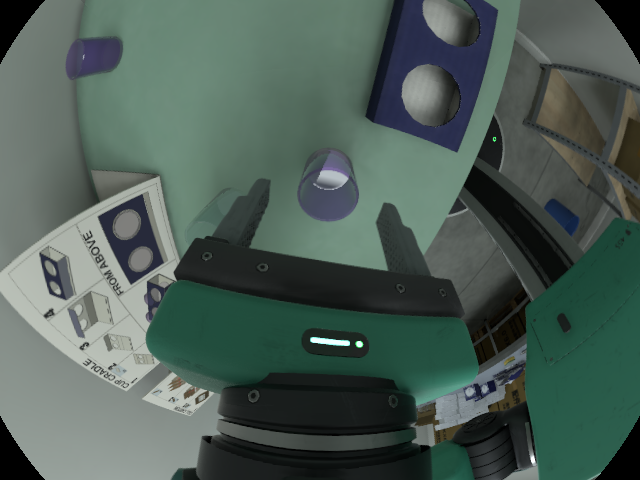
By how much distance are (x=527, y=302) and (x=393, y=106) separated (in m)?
2.63

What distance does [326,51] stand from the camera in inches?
6.26

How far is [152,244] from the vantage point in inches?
10.98

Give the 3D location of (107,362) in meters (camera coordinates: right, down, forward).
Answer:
(-0.415, 0.239, 0.235)

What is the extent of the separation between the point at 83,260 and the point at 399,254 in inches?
14.45

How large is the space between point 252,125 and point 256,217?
14.5cm

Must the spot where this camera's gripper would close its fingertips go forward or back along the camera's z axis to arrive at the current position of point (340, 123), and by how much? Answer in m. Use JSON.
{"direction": "forward", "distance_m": 0.046}

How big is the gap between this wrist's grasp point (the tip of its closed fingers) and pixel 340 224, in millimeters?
130

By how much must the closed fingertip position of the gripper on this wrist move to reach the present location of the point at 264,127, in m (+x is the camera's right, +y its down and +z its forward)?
(-0.065, -0.093, 0.050)

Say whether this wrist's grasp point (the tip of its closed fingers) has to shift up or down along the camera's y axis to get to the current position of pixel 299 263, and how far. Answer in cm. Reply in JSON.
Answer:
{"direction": "down", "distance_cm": 3.7}

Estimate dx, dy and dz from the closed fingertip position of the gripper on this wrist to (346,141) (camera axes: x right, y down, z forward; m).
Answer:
(0.024, -0.077, 0.058)

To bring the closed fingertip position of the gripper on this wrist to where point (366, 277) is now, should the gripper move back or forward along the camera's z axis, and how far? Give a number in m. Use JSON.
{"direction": "back", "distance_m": 0.084}

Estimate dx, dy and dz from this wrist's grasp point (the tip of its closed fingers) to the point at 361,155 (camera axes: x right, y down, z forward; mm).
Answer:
(42, -65, 67)

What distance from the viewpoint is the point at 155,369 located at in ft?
1.69

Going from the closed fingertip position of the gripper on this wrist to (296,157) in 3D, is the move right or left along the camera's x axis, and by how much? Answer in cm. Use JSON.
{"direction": "left", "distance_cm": 3.1}

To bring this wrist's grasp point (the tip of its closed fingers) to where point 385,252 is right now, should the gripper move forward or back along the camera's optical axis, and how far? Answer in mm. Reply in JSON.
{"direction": "back", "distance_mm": 22}

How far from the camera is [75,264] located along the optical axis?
160 mm

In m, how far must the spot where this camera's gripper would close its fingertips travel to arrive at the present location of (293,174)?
0.10

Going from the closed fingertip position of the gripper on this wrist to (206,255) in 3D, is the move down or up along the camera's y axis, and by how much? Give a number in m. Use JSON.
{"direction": "down", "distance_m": 0.034}

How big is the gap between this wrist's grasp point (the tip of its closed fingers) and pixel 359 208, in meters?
0.12
